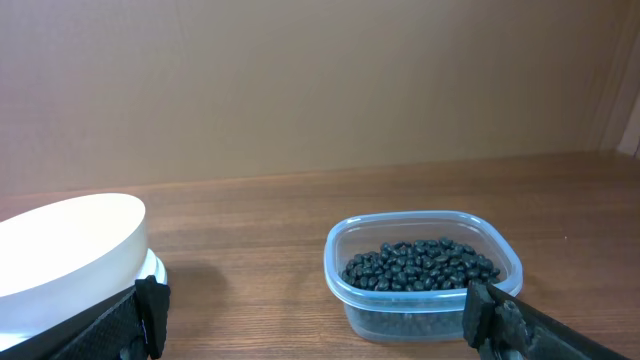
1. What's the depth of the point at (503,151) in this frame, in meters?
approx. 0.613 m
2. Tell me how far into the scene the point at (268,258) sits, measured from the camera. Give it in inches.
approx. 16.1 in
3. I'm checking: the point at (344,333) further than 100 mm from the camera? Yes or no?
yes
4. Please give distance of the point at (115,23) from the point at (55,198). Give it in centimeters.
approx. 36.2 cm
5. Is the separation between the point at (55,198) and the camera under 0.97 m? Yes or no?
yes
